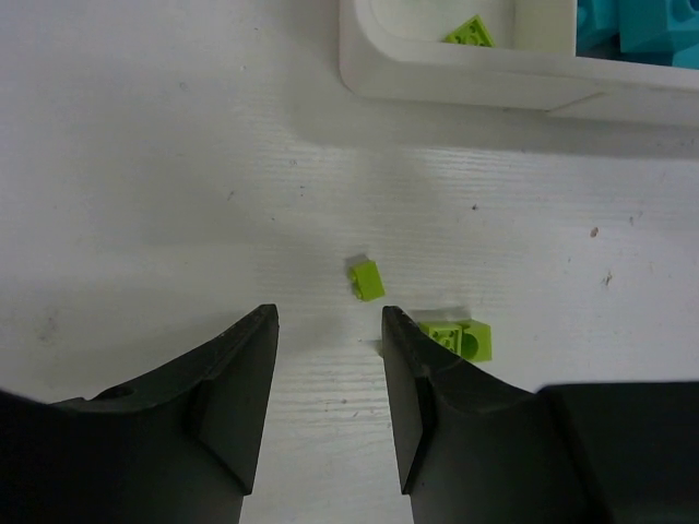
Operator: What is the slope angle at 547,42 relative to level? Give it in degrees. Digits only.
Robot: 89
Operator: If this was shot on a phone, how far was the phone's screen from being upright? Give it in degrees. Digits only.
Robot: 75
